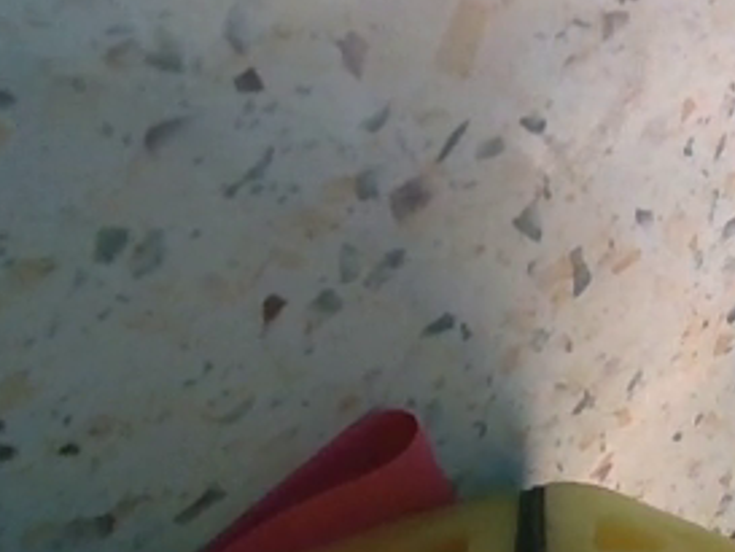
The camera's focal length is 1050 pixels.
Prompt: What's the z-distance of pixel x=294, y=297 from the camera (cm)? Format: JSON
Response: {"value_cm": 7.0}

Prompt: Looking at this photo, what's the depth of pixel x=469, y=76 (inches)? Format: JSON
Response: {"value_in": 2.8}

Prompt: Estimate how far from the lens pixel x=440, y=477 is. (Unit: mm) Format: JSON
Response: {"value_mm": 86}

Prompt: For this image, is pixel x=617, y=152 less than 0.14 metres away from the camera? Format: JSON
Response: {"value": true}

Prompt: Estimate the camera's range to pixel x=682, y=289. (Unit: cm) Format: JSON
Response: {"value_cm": 9.7}

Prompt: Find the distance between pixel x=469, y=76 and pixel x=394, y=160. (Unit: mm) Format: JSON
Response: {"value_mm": 8}

